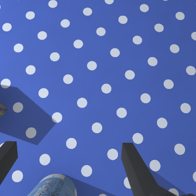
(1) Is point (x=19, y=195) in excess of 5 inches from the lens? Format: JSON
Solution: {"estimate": true}
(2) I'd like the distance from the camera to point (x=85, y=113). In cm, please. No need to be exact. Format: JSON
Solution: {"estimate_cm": 23}
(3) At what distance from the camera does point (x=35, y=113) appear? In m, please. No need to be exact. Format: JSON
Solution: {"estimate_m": 0.23}
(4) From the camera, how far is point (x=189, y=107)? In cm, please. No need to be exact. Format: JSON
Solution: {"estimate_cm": 24}
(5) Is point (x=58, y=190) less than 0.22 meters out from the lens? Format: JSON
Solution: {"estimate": true}
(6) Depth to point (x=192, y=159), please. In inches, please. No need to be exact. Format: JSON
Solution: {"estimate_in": 9}
